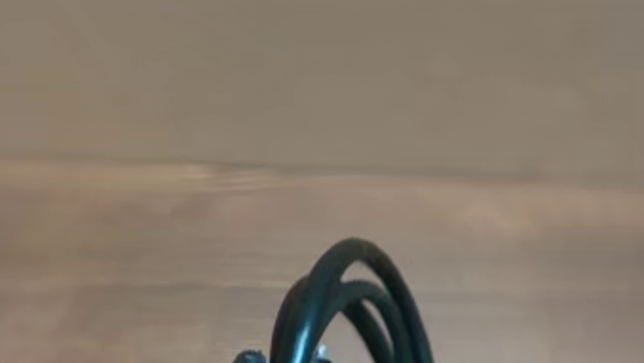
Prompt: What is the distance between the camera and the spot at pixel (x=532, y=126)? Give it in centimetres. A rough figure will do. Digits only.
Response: 67

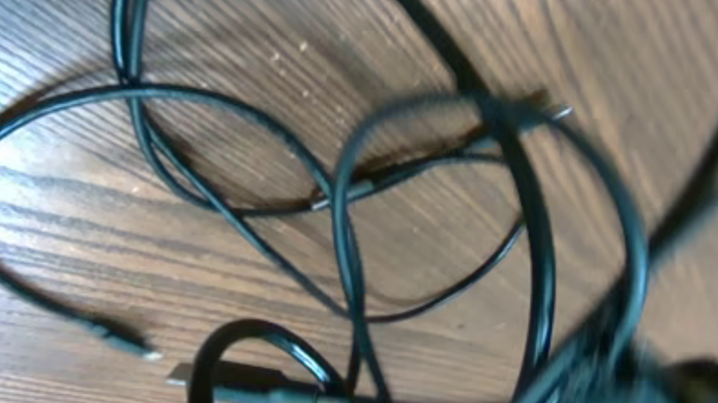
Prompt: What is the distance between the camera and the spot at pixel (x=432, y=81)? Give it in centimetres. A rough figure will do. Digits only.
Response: 25

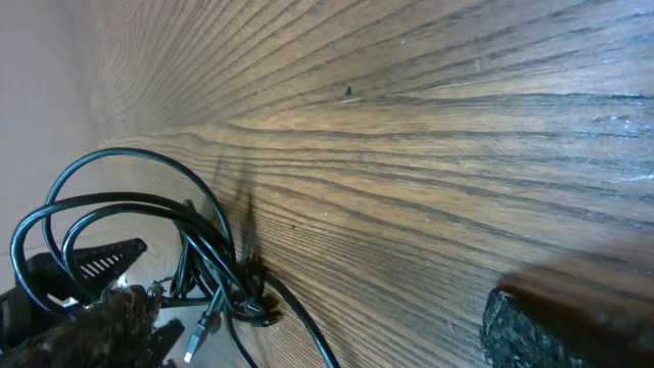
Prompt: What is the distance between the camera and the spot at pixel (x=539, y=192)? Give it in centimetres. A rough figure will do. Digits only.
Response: 8

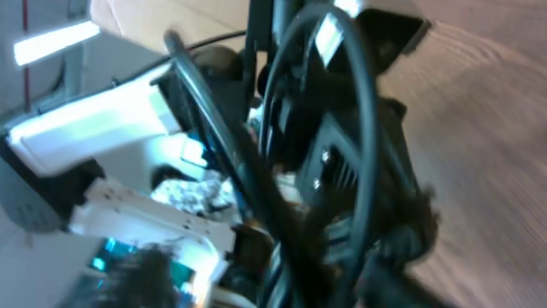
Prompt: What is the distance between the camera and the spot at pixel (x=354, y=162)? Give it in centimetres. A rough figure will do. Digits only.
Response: 15

